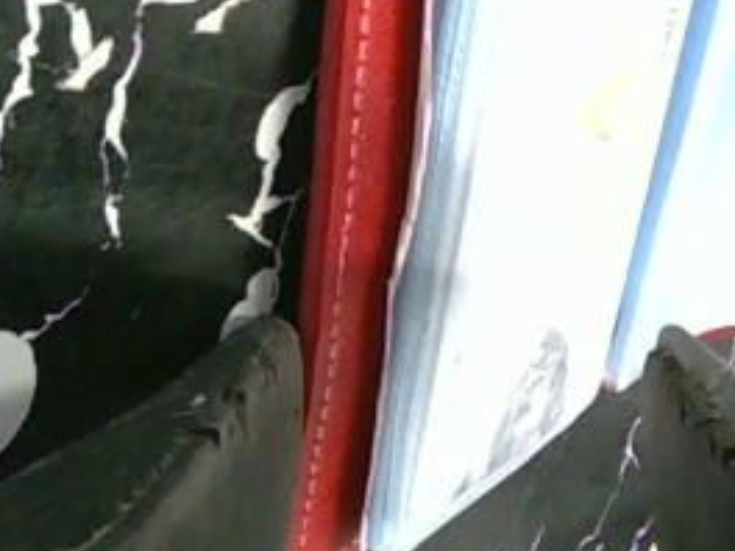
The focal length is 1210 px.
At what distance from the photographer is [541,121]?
155 mm

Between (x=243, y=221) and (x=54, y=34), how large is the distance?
36 millimetres

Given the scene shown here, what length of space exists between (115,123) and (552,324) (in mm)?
81

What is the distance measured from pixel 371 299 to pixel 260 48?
0.036 metres

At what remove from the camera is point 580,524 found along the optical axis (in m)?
0.255

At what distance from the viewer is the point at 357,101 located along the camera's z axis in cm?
13.6

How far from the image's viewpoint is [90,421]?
13.6 cm

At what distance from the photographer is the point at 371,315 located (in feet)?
0.499

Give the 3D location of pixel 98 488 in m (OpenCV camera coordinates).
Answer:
(-0.020, 0.016, 0.094)

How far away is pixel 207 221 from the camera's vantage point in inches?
5.37

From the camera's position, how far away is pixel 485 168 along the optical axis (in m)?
0.150

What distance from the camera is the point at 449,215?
0.487 feet

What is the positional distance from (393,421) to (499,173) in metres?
0.035

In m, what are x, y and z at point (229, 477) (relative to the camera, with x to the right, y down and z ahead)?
(-0.012, 0.018, 0.109)

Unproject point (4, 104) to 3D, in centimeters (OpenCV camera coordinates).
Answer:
(-3.2, -1.6, 11.1)

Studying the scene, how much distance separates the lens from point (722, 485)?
0.315 ft
